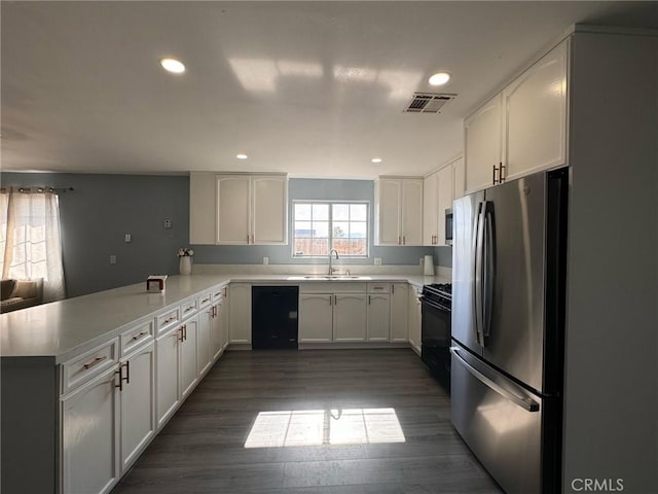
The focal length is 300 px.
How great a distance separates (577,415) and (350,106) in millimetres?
2080

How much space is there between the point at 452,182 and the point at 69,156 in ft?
14.0

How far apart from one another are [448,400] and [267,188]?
3.16 meters

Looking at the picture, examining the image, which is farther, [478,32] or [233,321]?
[233,321]

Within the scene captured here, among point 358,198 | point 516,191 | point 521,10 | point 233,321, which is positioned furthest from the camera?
point 358,198

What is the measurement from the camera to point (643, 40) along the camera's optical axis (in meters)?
1.33

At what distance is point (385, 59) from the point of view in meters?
1.55

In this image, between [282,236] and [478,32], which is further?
[282,236]

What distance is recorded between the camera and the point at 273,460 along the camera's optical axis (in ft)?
6.03

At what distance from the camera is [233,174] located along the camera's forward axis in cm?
403

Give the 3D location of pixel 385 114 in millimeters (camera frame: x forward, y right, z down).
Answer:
(2199, 407, -961)

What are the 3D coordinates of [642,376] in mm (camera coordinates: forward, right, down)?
(1330, 1377, 567)

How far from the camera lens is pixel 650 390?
4.36 ft

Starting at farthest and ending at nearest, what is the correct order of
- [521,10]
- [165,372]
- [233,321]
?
[233,321]
[165,372]
[521,10]

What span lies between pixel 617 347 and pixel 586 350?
14 cm

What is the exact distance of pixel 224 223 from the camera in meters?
4.05

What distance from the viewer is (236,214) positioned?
13.3 ft

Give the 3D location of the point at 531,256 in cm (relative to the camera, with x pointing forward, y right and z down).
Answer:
(141, 94, 5)

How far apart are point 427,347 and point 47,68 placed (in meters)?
3.50

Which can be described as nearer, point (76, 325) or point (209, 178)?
point (76, 325)

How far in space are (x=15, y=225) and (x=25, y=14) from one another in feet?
13.4

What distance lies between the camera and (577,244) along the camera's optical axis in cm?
132

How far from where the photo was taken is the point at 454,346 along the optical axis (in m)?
2.14
